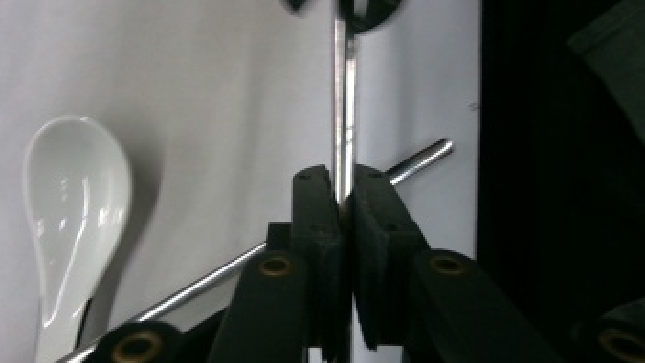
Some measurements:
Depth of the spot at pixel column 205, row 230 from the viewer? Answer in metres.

0.161 m

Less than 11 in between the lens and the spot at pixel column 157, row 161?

yes

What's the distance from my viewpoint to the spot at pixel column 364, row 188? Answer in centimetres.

9.3 cm

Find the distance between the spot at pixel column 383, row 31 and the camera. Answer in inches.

6.9 in

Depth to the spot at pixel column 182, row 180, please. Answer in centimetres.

16.5 cm

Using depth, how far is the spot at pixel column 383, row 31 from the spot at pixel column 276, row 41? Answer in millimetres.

46 mm

